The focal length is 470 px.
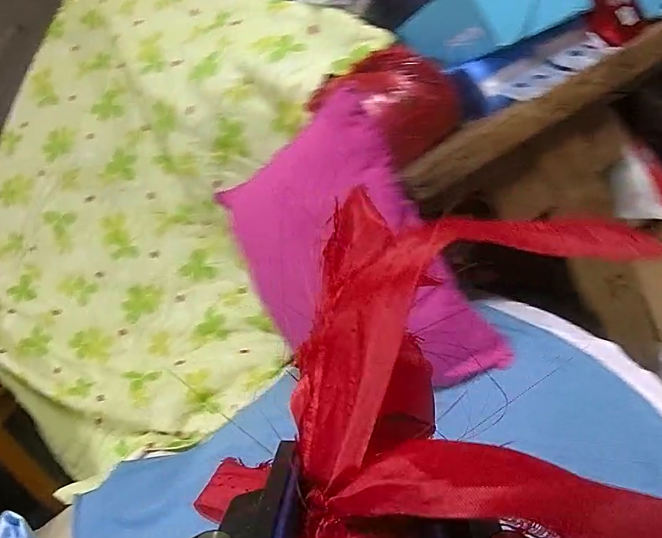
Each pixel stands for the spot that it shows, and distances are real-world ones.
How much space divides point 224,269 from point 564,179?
901 millimetres

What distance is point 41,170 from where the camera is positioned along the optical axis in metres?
1.194

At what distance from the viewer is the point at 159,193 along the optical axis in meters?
1.238

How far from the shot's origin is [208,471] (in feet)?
2.709

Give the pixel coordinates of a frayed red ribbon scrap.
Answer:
(384,403)

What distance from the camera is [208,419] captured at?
3.552 feet

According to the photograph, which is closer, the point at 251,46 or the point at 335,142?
the point at 335,142

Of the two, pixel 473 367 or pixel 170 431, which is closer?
pixel 473 367

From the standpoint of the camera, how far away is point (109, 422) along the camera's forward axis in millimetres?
1228

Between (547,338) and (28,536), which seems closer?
(28,536)

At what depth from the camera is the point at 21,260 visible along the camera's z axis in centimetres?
120.0

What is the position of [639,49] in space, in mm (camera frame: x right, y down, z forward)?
(486, -378, 581)

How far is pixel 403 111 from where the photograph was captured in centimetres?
57.3

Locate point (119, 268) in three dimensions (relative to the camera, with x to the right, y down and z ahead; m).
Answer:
(-0.598, -0.014, 1.237)

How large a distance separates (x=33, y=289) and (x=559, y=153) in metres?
1.371

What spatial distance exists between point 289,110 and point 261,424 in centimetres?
58.7

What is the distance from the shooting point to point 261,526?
81 millimetres
